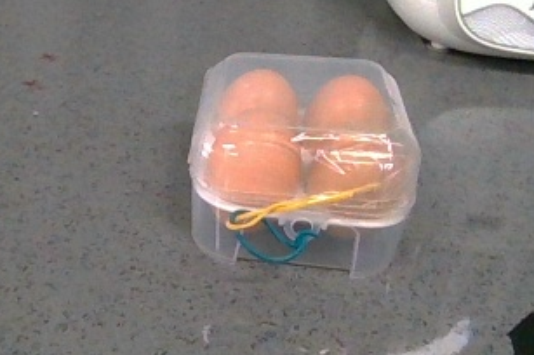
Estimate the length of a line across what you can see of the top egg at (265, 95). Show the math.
Physical size ≈ 3.4 cm
Edge pixels: (226, 93), (297, 97)
Size in pixels = √((297 - 226)² + (97 - 93)²) = 71 px
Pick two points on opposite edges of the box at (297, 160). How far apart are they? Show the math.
Physical size ≈ 9.7 cm
Edge pixels: (192, 149), (417, 174)
Size in pixels = √((417 - 192)² + (174 - 149)²) = 226 px
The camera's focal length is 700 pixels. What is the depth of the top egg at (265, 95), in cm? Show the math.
Distance = focal length × physical size / size in pixels = 700 × 3.4 / 71 = 33.5 cm
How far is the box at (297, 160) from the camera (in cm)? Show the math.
Distance = focal length × physical size / size in pixels = 700 × 9.7 / 226 = 30.0 cm
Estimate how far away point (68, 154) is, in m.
0.389
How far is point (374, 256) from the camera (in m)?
0.307
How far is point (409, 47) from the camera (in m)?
0.553
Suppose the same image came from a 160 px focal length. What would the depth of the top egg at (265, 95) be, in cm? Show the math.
Distance = focal length × physical size / size in pixels = 160 × 3.4 / 71 = 7.7 cm
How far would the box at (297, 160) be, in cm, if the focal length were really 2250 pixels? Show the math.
Distance = focal length × physical size / size in pixels = 2250 × 9.7 / 226 = 96.6 cm
